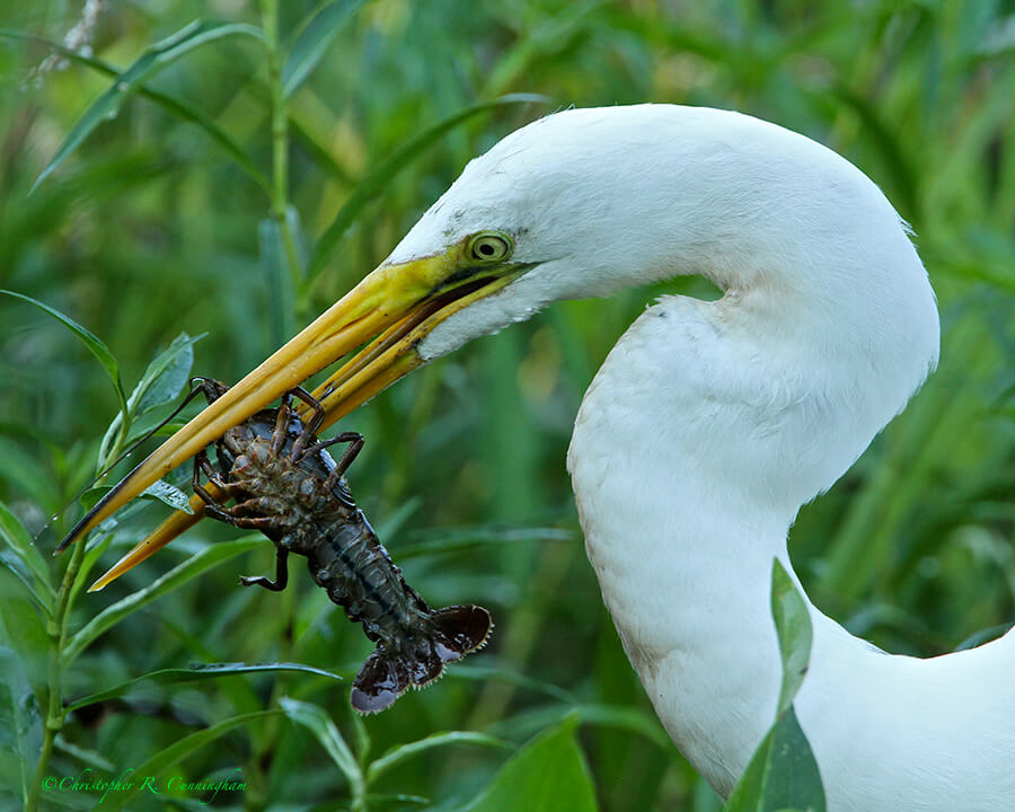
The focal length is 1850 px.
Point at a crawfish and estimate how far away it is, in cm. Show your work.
Pixel: (332, 543)
Edges: (199, 378), (438, 676)
Span in pixels = √((438 - 199)² + (676 - 378)²) = 382 px
True span ≈ 10.0 cm
Depth = focal length · true span / span in pixels = 1850 · 10.0 / 382 = 48.4 cm
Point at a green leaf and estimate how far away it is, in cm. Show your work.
Pixel: (192, 678)
Edges: (68, 705), (338, 676)
Span in pixels = √((338 - 68)² + (705 - 676)²) = 272 px
True span ≈ 6.9 cm
Depth = focal length · true span / span in pixels = 1850 · 6.9 / 272 = 46.9 cm
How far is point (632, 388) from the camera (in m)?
0.47
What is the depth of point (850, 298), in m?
0.47
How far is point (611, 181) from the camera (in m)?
0.47
